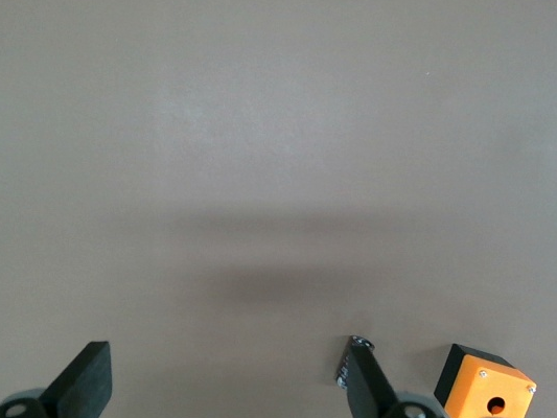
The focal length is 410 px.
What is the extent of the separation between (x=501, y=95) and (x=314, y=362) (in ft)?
1.320

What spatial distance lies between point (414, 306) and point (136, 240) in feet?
1.184

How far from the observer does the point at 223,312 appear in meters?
0.512

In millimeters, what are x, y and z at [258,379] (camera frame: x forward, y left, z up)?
(525, 26, -223)

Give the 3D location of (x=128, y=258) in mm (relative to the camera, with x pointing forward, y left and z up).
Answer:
(498, 189, -62)

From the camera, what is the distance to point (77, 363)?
129mm

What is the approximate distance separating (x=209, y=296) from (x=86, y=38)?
1.134 feet

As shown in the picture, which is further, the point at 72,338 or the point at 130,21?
the point at 72,338

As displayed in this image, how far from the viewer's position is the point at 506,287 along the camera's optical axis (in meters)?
0.525

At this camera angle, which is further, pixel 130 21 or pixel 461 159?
pixel 461 159

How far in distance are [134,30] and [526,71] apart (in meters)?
0.469

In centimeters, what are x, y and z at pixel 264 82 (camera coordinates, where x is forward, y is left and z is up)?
(48.0, 1.7, 15.1)

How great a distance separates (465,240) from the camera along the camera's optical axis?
515 millimetres

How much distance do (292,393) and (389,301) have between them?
175mm

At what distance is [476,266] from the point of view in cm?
51.9

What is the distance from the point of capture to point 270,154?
19.32 inches

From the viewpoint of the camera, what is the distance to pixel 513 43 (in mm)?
488

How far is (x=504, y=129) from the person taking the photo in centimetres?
50.0

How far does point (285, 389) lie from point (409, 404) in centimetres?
45.6

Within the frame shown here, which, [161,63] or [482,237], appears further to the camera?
[482,237]

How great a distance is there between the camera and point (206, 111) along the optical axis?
1.578 ft
